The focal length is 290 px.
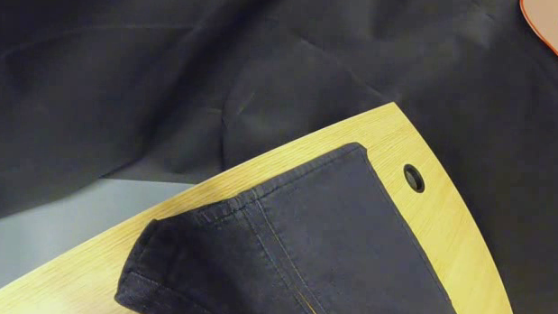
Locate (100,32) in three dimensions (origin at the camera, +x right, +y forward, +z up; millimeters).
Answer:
(-297, 391, 266)

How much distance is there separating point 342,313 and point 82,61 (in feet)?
1.961

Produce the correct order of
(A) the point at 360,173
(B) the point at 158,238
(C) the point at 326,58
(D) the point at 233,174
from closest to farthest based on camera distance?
(B) the point at 158,238
(D) the point at 233,174
(A) the point at 360,173
(C) the point at 326,58

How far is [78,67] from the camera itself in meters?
0.421

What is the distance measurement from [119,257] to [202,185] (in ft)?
0.331

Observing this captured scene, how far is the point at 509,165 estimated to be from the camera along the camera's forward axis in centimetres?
44.3

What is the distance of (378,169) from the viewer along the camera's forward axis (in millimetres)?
391

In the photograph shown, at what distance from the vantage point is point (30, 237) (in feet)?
2.065

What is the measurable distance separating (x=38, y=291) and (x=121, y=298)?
6.5cm

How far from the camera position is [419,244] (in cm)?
34.9

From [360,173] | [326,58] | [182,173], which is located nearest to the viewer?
[360,173]

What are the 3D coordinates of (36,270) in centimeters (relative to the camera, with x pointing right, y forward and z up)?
(-17.1, 13.3, -7.9)

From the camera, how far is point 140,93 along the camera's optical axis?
0.572 meters

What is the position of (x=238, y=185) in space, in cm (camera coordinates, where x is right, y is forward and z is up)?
(-3.8, 26.4, -2.9)

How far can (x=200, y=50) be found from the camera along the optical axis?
0.557 meters

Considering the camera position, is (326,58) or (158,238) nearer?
(158,238)

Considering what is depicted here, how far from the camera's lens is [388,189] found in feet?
1.248

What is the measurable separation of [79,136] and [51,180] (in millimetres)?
213

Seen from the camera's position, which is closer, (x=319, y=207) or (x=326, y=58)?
(x=319, y=207)

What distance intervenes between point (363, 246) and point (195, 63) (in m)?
0.533

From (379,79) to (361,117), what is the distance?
24.8 cm

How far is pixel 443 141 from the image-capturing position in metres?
0.559

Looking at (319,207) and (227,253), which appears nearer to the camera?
(227,253)
